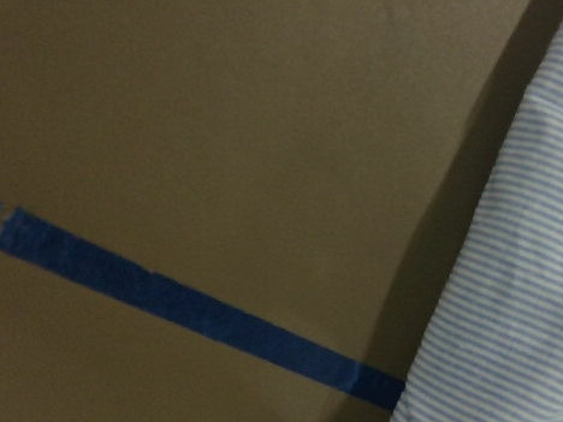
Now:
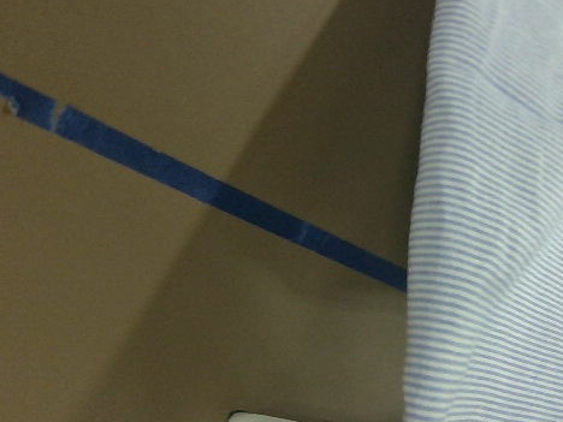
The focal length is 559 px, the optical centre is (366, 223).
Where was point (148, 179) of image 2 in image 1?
[134, 311]
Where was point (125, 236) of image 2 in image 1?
[98, 393]
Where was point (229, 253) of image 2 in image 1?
[247, 410]
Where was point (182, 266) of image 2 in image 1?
out of view
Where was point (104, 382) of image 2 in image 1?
out of view
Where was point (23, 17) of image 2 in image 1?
out of view
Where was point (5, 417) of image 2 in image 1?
out of view
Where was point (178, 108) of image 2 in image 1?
[183, 210]
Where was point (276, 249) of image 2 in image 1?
[313, 402]
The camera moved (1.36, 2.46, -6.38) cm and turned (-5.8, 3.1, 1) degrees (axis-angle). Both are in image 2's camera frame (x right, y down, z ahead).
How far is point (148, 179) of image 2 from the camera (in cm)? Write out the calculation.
In image 1: (134, 311)
Lens distortion: small
Corrected for the turn = (134, 311) rotated by (5.8, -3.1, -1) degrees = (102, 259)
Shift in y = 259 - 179 = 80 px
Pixels from centre = 259 - 223 = 36 px
Depth = (focal length * move down - pixels from centre * move ahead) / shift = (559 * 2.46 - 36 * (-6.38)) / 80 = (1375.14 - (-229.68)) / 80 = 1604.82 / 80 = 20.1 cm
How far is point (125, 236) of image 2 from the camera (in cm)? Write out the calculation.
In image 1: (98, 393)
Lens distortion: small
Corrected for the turn = (98, 393) rotated by (5.8, -3.1, -1) degrees = (70, 341)
Shift in y = 341 - 236 = 105 px
Pixels from centre = 341 - 223 = 118 px
Depth = (focal length * move down - pixels from centre * move ahead) / shift = (559 * 2.46 - 118 * (-6.38)) / 105 = (1375.14 - (-752.84)) / 105 = 2127.98 / 105 = 20.3 cm
